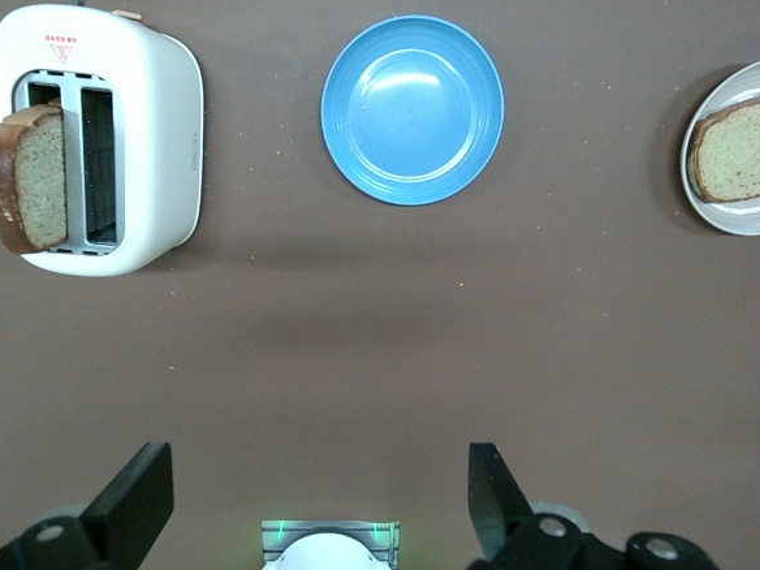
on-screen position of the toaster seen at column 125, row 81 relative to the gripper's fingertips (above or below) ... Above
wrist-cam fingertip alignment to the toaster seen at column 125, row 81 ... Left 0.174 metres, up 0.187 metres
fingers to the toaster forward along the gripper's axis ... 0.254 metres
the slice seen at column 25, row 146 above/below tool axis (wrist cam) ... Up 0.129 metres
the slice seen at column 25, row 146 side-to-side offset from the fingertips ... Left 0.227 metres
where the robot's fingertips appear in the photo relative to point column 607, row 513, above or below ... Above
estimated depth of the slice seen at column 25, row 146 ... 0.360 metres
